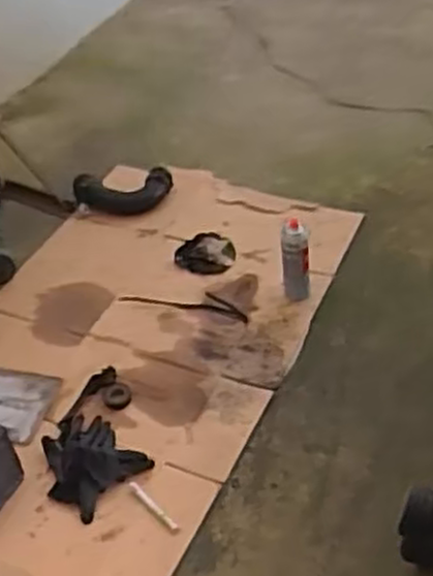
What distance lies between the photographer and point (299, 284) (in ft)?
6.570

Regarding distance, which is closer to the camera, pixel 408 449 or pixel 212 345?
pixel 408 449

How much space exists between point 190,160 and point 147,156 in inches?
5.26

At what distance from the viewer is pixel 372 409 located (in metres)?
1.737

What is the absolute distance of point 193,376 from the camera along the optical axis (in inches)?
70.55

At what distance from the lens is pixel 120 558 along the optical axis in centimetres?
147.9

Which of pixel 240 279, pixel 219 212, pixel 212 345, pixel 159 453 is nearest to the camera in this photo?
pixel 159 453

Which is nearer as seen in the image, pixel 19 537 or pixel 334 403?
pixel 19 537

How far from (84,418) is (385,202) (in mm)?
1110

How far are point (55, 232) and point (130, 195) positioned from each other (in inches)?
9.09

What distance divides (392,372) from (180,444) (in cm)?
53.2

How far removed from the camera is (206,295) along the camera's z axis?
6.556ft

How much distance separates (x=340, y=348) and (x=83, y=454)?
2.182 ft

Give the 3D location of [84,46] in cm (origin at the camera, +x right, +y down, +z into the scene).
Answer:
(-44.4, -81.1, 283.0)

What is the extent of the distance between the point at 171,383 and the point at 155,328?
18.6cm

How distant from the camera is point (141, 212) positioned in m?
2.264

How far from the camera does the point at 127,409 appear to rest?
1.737 m

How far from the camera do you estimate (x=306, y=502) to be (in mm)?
1541

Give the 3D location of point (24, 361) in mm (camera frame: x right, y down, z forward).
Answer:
(-445, 174, 1851)

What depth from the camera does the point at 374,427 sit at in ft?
5.546

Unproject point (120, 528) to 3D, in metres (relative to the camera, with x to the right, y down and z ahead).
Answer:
(-0.191, 0.474, 1.523)

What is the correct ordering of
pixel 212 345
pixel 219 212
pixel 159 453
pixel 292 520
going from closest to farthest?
pixel 292 520
pixel 159 453
pixel 212 345
pixel 219 212

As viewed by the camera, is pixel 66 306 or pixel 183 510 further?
pixel 66 306
